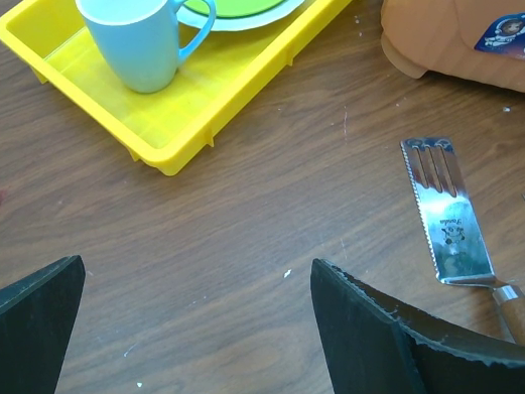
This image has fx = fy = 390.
the solid spatula at x=457, y=249 offset from gripper (L/R): 21.6 centimetres right.
the cup at x=128, y=3 approach depth from fingertips: 28.7 centimetres.
side offset from the jaws to the cup at x=128, y=3: 7.0 centimetres left.
fingertip plane to the solid spatula at x=457, y=249: 11.1 centimetres.
